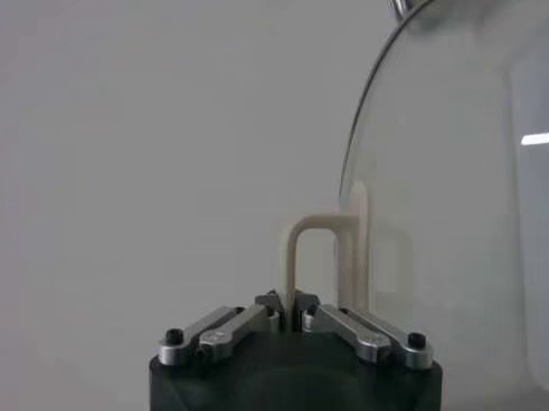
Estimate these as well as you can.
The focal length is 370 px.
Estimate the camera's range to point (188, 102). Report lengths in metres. 0.598
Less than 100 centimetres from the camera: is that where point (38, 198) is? yes
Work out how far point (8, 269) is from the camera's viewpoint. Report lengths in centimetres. 60.9
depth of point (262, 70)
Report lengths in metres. 0.593
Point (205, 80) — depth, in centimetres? 59.8
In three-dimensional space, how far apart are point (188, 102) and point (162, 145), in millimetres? 82
